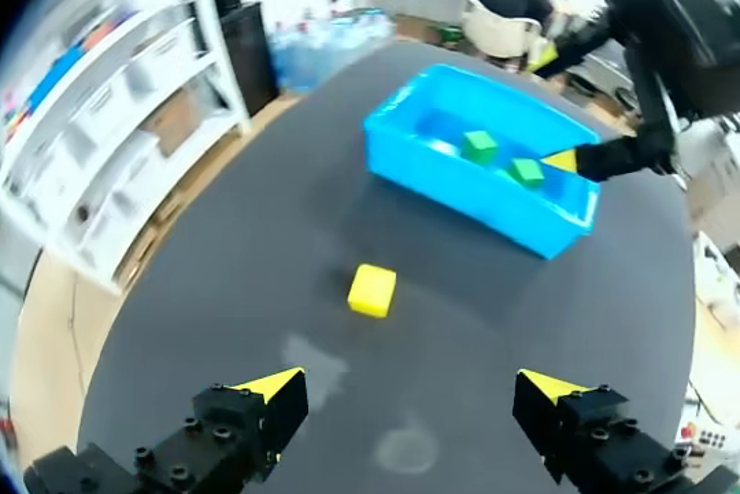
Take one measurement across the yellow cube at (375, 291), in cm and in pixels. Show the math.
Real size: about 3.3 cm
Edges: (351, 285), (392, 296)
Size in pixels = sqrt((392 - 351)^2 + (296 - 285)^2) = 42 px
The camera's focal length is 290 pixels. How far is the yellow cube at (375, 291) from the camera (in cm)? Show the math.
Depth = focal length * real size / size in pixels = 290 * 3.3 / 42 = 22.8 cm
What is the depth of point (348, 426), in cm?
20.6
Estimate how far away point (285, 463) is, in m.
0.186
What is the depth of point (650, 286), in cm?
28.1
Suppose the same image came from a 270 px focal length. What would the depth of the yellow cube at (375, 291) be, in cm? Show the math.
Depth = focal length * real size / size in pixels = 270 * 3.3 / 42 = 21.2 cm
